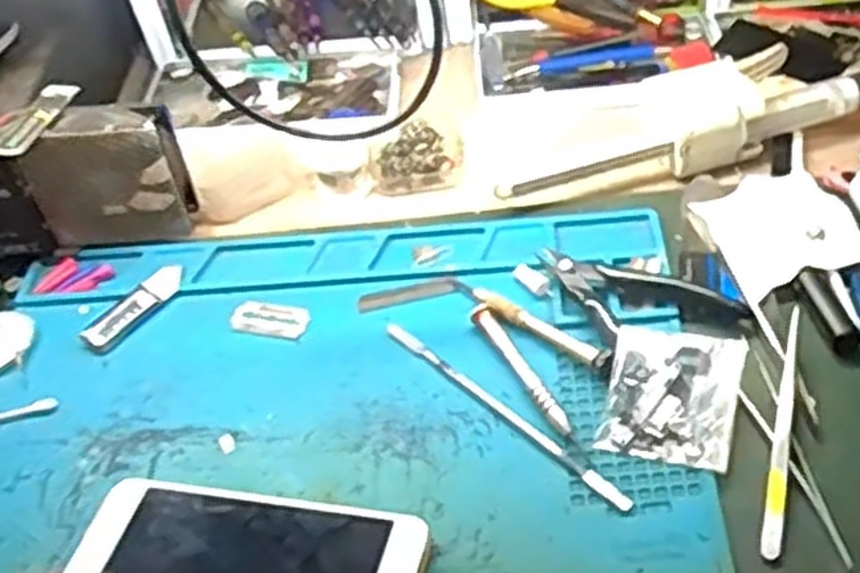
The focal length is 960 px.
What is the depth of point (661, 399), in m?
0.480
